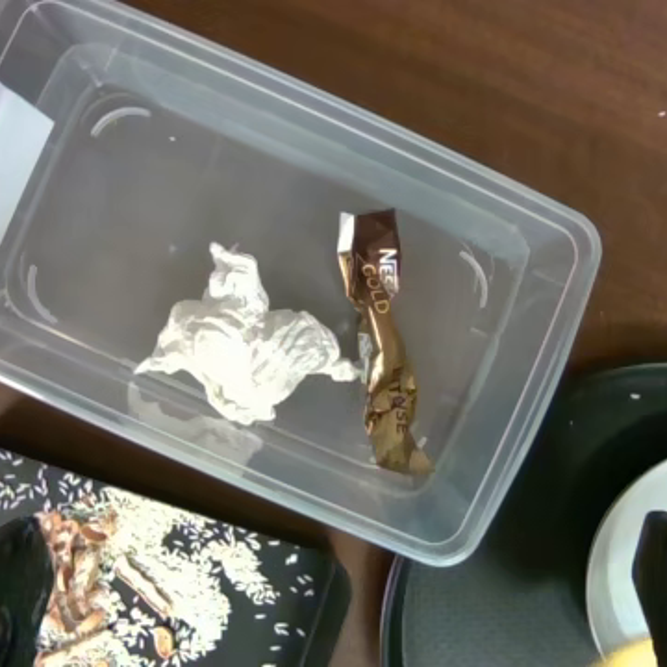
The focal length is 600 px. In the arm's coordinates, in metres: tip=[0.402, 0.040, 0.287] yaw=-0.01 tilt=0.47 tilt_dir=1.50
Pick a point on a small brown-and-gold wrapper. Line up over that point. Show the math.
Small brown-and-gold wrapper: pixel (369, 239)
Where the gripper would land: (331, 395)
Gap right in the image: about 0.020 m
Gap up in the image: about 0.092 m
Image right, in the arm's axes = (cos(yaw), sin(yaw)) = (cos(-0.01), sin(-0.01)) = (1.000, -0.010)
Image up, in the arm's axes = (-sin(yaw), cos(yaw)) = (0.010, 1.000)
Move = gap right * image right + gap up * image up = 0.020 * (1.000, -0.010) + 0.092 * (0.010, 1.000) = (0.021, 0.092) m
Goal = tip + move = (0.402, 0.040) + (0.021, 0.092) = (0.423, 0.132) m
Length of the move = sqrt(0.021^2 + 0.092^2) = 0.094 m
Lined up before the move (within 0.02 m)? 0.094 >= 0.02, so no
